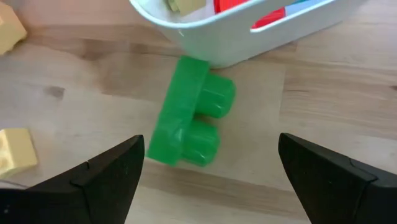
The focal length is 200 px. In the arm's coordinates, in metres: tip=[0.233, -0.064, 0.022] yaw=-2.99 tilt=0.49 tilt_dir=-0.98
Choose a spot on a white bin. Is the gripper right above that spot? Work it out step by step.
White bin: pixel (249, 28)
Spot straight below the gripper: (222, 142)
Error right in the picture: about 0.018 m
Error up in the picture: about 0.053 m
Picture right, in the arm's axes = (cos(yaw), sin(yaw)) = (cos(-2.99), sin(-2.99)) = (-0.989, -0.151)
Picture up, in the arm's axes = (-sin(yaw), cos(yaw)) = (0.151, -0.989)
Move = error right * picture right + error up * picture up = 0.018 * (-0.989, -0.151) + 0.053 * (0.151, -0.989) = (-0.010, -0.055) m
New position = tip + move = (0.233, -0.064) + (-0.010, -0.055) = (0.223, -0.119) m
Length of the move = sqrt((-0.010)^2 + (-0.055)^2) = 0.056 m
Lined up (within 0.02 m)? 0.056 >= 0.02, so no
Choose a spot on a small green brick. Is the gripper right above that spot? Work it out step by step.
Small green brick: pixel (188, 113)
Spot straight below the gripper: (222, 142)
Error right in the picture: about -0.018 m
Error up in the picture: about 0.018 m
Picture right, in the arm's axes = (cos(yaw), sin(yaw)) = (cos(-2.99), sin(-2.99)) = (-0.989, -0.151)
Picture up, in the arm's axes = (-sin(yaw), cos(yaw)) = (0.151, -0.989)
Move = error right * picture right + error up * picture up = -0.018 * (-0.989, -0.151) + 0.018 * (0.151, -0.989) = (0.021, -0.015) m
New position = tip + move = (0.233, -0.064) + (0.021, -0.015) = (0.254, -0.079) m
Length of the move = sqrt(0.021^2 + (-0.015)^2) = 0.026 m
Lined up (within 0.02 m)? 0.026 >= 0.02, so no
